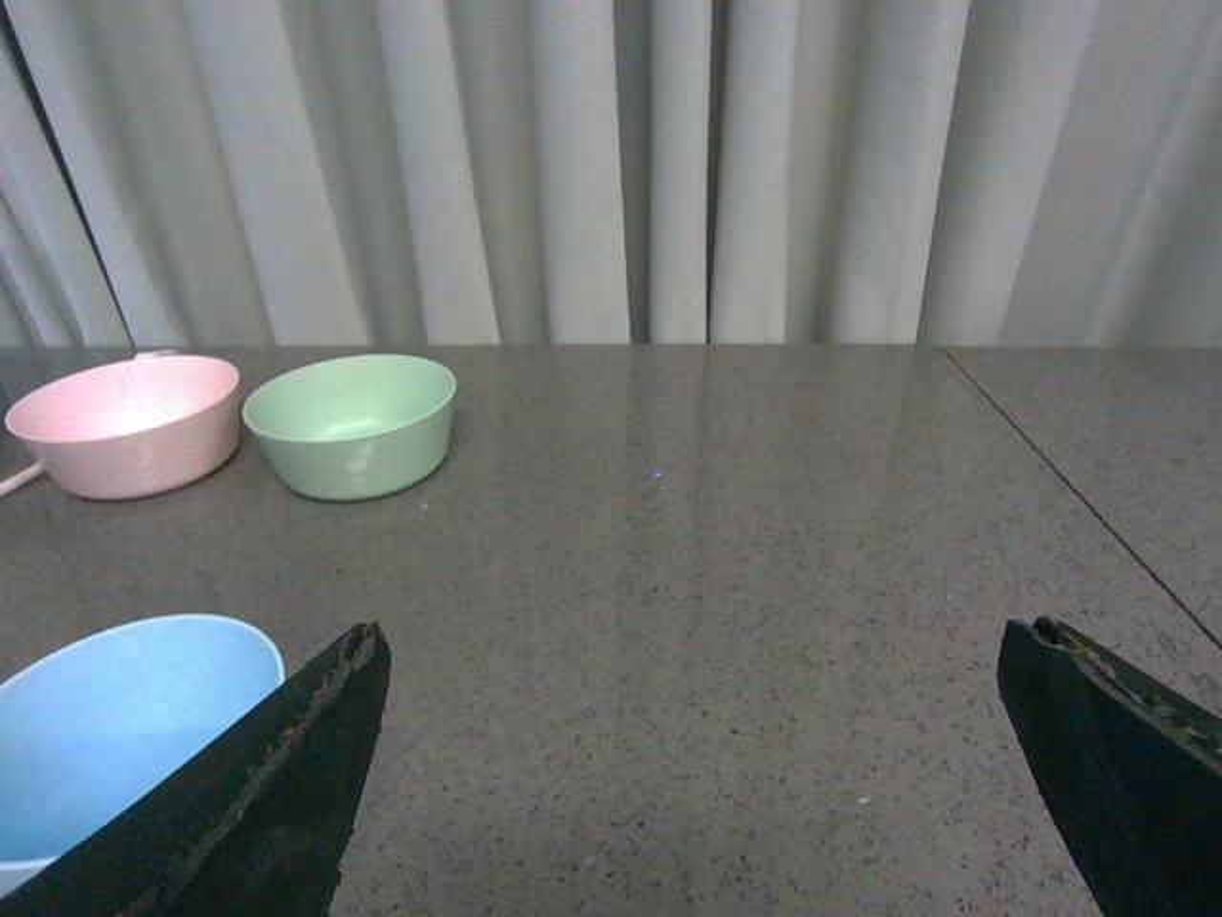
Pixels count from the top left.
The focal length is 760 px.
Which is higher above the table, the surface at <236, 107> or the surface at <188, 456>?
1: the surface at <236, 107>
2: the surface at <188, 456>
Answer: 1
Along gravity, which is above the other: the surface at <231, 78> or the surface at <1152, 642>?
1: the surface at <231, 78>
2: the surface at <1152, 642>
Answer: 1
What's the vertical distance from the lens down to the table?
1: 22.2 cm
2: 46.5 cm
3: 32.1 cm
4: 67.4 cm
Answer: 1
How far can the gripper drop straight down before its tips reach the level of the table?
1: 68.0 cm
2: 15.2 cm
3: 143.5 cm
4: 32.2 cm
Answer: 2
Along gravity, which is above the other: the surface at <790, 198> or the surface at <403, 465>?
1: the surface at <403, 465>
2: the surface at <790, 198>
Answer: 2
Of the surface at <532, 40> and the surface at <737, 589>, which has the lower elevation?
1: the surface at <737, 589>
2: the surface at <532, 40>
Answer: 1
